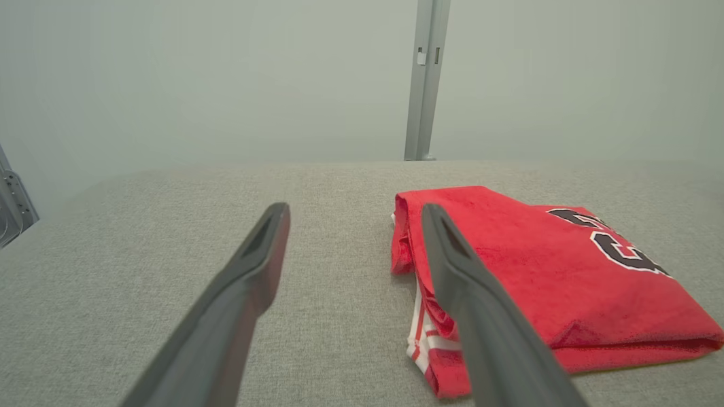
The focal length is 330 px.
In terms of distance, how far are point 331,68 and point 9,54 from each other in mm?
690

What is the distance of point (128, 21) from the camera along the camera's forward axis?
0.63 m

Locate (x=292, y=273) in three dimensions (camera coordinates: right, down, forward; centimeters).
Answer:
(-5.9, 6.0, 28.4)

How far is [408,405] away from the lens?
20.3 centimetres

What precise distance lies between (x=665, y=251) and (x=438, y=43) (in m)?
0.59

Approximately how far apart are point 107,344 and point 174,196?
0.22 meters

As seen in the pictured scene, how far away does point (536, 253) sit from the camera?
25.4 cm

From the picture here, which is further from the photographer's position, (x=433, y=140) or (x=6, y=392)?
(x=433, y=140)

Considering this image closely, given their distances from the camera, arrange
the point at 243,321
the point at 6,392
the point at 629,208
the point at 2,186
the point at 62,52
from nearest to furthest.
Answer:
the point at 243,321, the point at 6,392, the point at 629,208, the point at 62,52, the point at 2,186

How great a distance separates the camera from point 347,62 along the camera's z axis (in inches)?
28.50

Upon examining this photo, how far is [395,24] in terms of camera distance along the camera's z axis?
0.70m

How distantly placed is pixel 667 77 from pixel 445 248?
1.09 metres

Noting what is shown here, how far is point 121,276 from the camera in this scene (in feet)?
0.91

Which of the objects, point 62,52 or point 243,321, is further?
point 62,52

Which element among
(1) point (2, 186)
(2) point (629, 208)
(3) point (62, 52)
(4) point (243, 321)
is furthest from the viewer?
(1) point (2, 186)

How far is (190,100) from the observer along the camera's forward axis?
0.72 metres

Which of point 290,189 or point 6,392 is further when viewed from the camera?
point 290,189

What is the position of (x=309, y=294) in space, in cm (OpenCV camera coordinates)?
(-4.2, 7.3, 26.6)

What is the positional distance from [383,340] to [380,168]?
0.29 meters

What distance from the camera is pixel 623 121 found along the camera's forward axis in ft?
2.86

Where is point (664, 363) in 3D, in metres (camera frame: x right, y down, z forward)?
(0.209, 0.111, 0.229)

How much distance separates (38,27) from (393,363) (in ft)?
3.00

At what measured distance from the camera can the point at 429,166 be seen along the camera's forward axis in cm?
49.0
